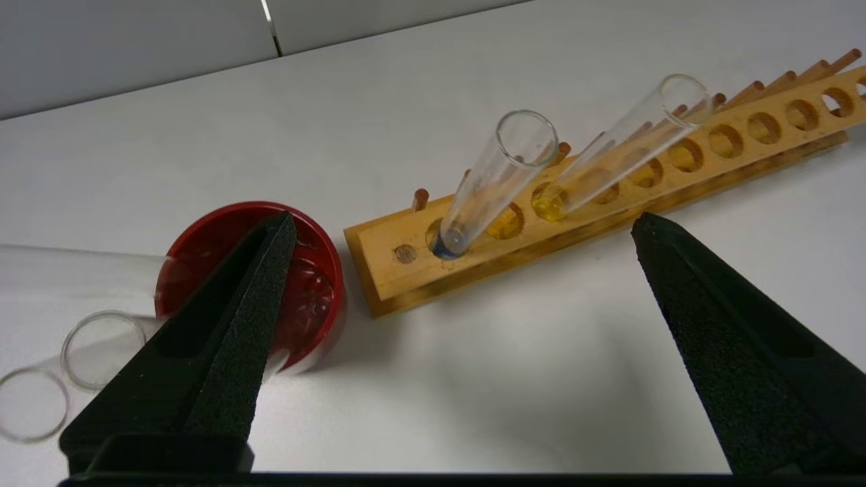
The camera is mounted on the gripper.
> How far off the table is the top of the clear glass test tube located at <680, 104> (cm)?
18.2 centimetres.
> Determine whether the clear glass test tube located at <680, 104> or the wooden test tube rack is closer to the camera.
The clear glass test tube.
